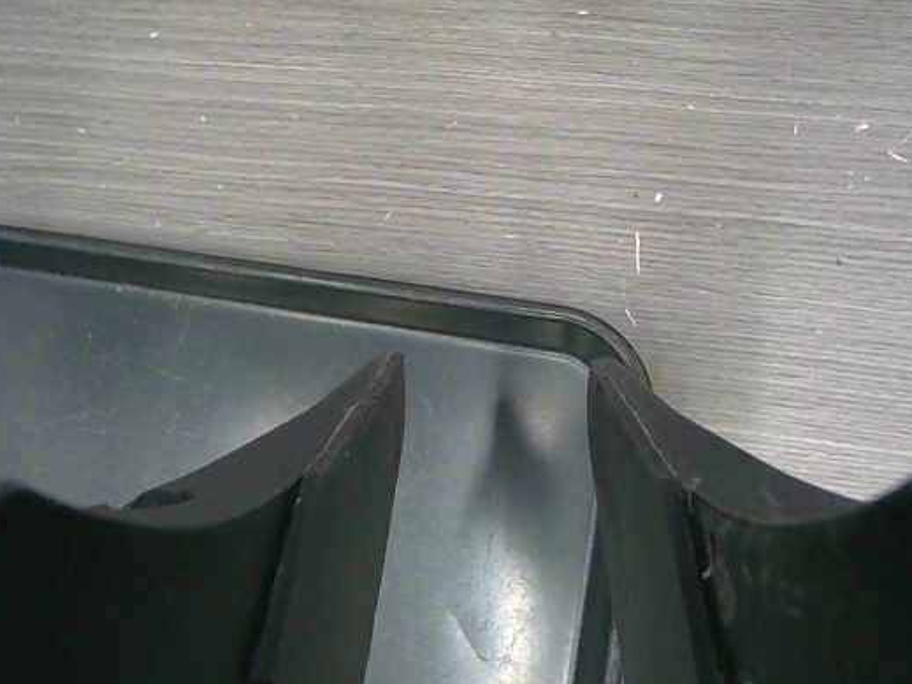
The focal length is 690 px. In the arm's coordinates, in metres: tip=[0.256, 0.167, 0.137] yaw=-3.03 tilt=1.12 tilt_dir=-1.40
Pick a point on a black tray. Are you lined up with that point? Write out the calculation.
Black tray: at (116, 368)
Where the gripper would land if lowered vertically: (541, 411)
Gap right in the picture: about -0.182 m
Gap up in the picture: about 0.020 m
Picture right, in the arm's axes = (cos(yaw), sin(yaw)) = (cos(-3.03), sin(-3.03)) = (-0.994, -0.111)
Picture up, in the arm's axes = (-sin(yaw), cos(yaw)) = (0.111, -0.994)
Move = gap right * picture right + gap up * picture up = -0.182 * (-0.994, -0.111) + 0.020 * (0.111, -0.994) = (0.183, 0.000) m
New position = tip + move = (0.256, 0.167) + (0.183, 0.000) = (0.439, 0.167) m
Length of the move = sqrt(0.183^2 + 0.000^2) = 0.183 m
Lined up (within 0.02 m)? 0.183 >= 0.02, so no
